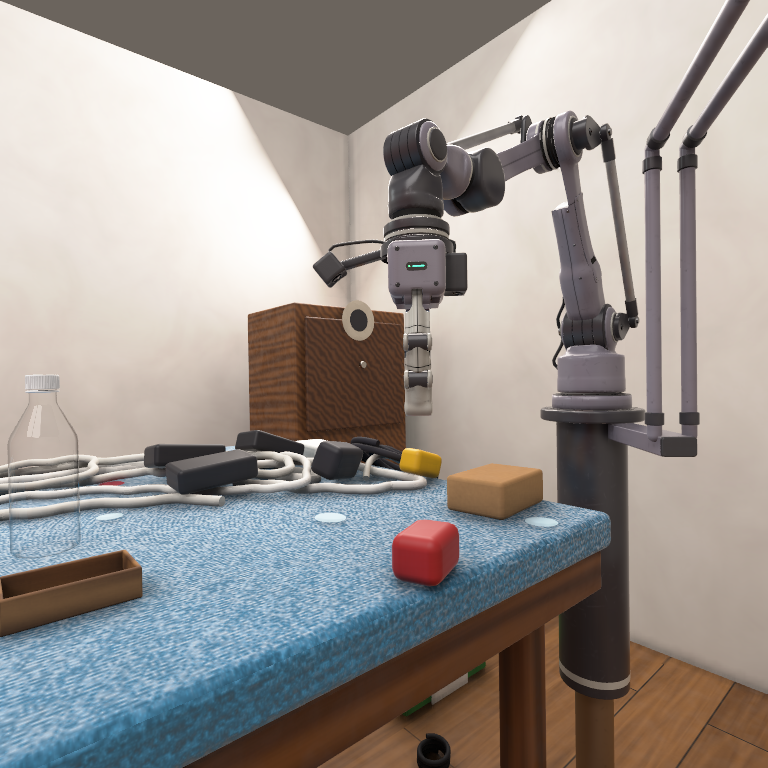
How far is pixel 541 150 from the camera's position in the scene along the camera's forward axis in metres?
0.715

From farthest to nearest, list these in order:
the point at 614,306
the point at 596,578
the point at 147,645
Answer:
the point at 614,306, the point at 596,578, the point at 147,645

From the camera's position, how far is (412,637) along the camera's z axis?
1.365 feet

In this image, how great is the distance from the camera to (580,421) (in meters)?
0.782

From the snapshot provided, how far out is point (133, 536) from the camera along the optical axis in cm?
59.3

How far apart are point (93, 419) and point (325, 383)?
1015mm

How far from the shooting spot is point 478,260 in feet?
7.272

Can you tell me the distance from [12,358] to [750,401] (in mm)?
2609

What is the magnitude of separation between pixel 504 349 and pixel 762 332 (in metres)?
0.910

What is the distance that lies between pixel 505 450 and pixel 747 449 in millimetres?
878

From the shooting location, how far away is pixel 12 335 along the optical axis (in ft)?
6.219

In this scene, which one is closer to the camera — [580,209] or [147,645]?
[147,645]

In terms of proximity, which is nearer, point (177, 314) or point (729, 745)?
point (729, 745)

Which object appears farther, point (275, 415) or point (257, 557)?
point (275, 415)

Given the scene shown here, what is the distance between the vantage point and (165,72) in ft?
7.438

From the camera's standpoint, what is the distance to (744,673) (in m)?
1.476

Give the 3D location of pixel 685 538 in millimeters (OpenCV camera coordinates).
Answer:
(996, 511, 1592)

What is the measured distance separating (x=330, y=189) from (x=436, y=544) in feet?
9.154

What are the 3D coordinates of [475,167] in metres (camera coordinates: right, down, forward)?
(0.096, -0.226, 0.503)

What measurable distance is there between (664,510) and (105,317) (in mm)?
2335

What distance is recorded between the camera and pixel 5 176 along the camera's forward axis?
1.882m

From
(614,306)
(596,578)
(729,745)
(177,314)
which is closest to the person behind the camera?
(596,578)

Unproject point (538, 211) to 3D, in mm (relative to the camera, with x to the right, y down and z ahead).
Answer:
(634, -708, 1978)
